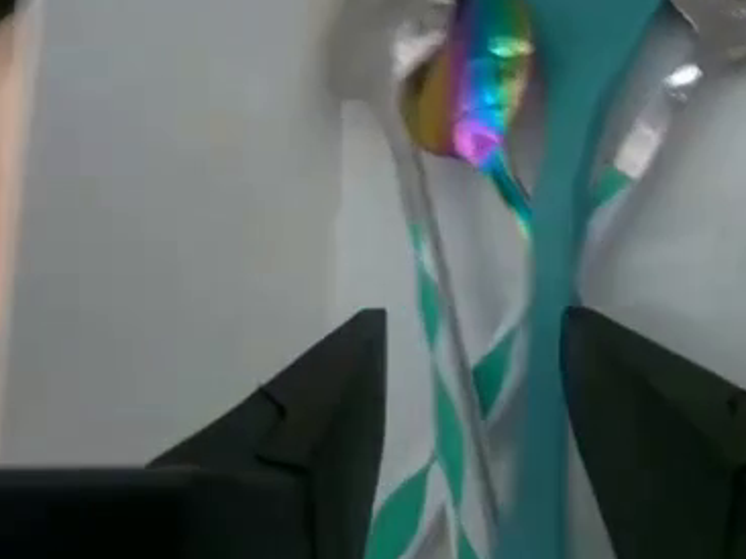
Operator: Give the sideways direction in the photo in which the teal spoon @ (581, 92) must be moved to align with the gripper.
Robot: left
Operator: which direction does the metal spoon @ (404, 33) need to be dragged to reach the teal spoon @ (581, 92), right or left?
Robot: right
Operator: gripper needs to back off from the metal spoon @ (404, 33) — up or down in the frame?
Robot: down
